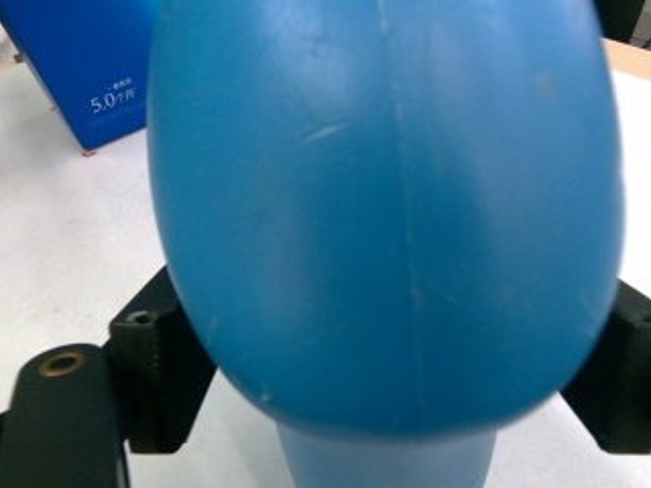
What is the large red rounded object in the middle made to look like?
The large rounded object in the middle is blue, not red, and it's unclear what it is meant to look like.

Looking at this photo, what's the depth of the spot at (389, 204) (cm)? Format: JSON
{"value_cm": 4.2}

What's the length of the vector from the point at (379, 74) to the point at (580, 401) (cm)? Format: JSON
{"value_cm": 7.2}

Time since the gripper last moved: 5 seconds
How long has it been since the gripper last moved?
5 seconds

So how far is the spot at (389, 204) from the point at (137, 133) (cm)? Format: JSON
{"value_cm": 34.9}

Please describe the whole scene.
A smooth, rounded object with a few scuffs and a faint seam fills most of the view, narrowing to a paler part below. Black gripper parts show on both sides of it. Behind it is a whitish surface, with part of a printed box at the upper left.

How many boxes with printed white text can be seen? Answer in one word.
One

